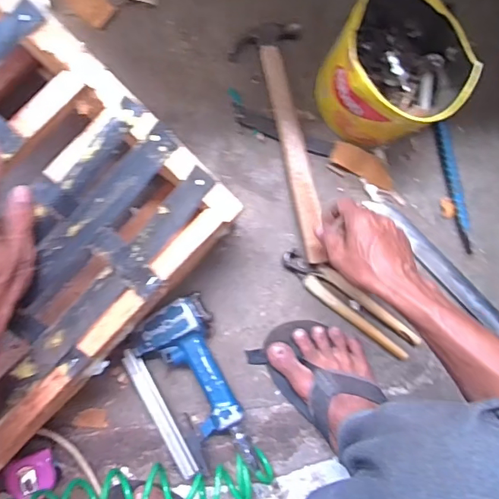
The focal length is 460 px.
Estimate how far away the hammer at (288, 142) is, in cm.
61.2
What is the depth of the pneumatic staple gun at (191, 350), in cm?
60.1
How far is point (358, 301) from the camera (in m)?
0.63
